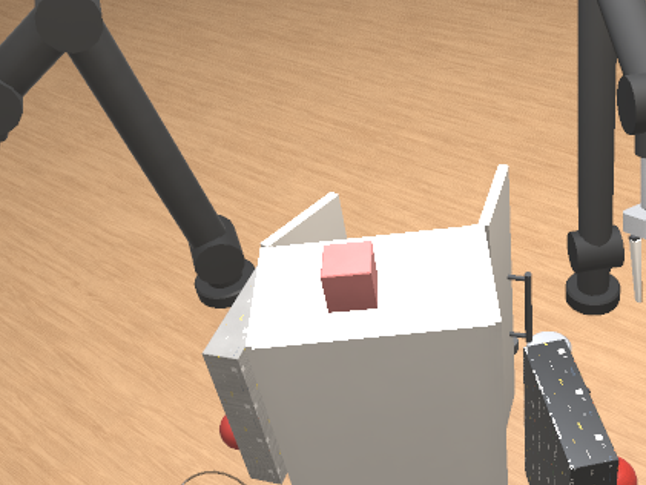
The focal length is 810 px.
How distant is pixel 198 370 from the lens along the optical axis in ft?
5.157

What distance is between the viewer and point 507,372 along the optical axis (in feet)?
4.188

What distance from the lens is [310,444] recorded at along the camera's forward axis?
1013mm

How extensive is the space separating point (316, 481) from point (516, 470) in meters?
0.384

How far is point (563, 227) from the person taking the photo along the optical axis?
67.31 inches

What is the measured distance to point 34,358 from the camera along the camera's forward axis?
1680 mm

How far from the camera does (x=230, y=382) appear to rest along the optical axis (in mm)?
1191

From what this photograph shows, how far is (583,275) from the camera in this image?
1.474 meters

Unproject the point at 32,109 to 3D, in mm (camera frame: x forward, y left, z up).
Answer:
(2554, 879, 403)

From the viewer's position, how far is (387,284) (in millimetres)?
951

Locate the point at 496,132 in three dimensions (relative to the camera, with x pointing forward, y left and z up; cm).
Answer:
(203.7, -43.9, 27.8)

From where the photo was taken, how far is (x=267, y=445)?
127.0 centimetres

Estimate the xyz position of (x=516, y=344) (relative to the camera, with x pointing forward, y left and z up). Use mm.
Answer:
(1449, -350, -185)

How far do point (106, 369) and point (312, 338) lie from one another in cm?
83.6
